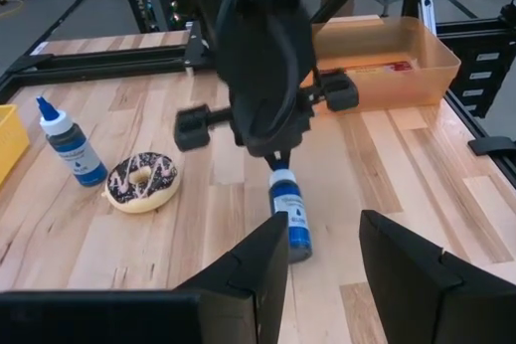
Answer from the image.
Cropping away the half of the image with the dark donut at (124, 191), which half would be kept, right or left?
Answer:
Right.
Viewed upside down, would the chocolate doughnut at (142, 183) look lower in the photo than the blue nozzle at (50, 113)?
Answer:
No.
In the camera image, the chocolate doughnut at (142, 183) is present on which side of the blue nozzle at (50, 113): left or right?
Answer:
Right.
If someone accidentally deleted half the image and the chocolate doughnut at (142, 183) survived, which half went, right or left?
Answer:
Right.
